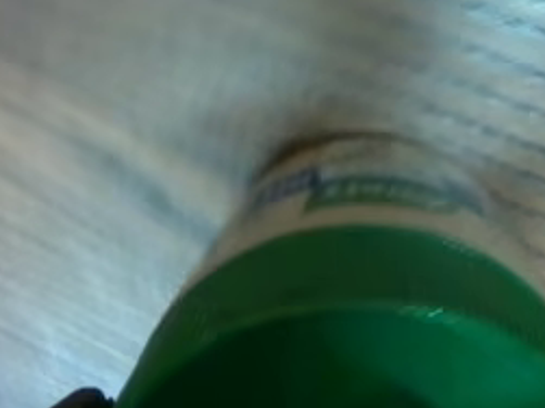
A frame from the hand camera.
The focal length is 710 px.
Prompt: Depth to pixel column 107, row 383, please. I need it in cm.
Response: 17.9 centimeters

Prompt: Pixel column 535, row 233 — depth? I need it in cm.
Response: 15.3 centimeters

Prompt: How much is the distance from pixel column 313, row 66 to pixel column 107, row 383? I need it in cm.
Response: 9.1 centimeters

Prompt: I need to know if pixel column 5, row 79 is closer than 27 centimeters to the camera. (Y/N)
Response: Y

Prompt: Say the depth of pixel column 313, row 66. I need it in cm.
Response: 14.9 centimeters

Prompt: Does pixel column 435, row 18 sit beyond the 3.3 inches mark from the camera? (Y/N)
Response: Y

